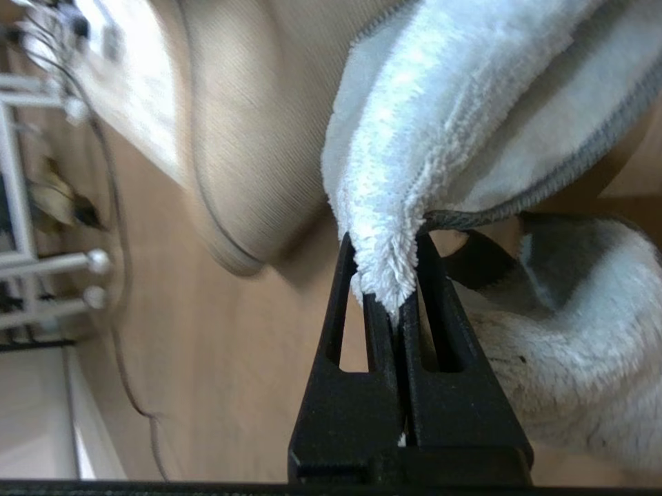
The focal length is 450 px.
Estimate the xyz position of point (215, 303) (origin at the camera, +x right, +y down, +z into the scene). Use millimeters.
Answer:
(-161, 78, 626)

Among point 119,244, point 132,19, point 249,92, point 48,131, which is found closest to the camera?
point 249,92

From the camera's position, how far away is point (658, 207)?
0.699 ft

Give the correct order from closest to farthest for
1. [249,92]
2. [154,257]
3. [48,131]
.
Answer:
[249,92]
[154,257]
[48,131]

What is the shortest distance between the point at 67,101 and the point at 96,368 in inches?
30.54

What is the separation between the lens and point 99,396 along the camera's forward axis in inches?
53.54

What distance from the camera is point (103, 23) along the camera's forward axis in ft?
2.321

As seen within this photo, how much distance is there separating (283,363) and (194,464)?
0.418 meters

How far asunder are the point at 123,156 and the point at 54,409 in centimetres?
138.9

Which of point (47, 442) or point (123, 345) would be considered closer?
point (123, 345)

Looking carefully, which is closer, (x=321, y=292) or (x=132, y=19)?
(x=321, y=292)

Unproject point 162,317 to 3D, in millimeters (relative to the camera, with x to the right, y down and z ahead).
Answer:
(-307, 128, 820)

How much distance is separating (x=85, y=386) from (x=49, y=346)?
209mm

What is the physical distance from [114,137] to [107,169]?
8.9cm

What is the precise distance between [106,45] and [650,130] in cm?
79.3

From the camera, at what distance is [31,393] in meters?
1.717

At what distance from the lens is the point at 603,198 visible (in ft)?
0.769

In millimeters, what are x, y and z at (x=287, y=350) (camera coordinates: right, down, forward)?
(-48, 114, 496)

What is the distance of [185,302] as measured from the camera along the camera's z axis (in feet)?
2.348

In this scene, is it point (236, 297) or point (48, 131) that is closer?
point (236, 297)

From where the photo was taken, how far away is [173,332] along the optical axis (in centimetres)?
78.3

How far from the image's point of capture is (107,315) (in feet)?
3.749

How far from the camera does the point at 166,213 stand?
0.725 m
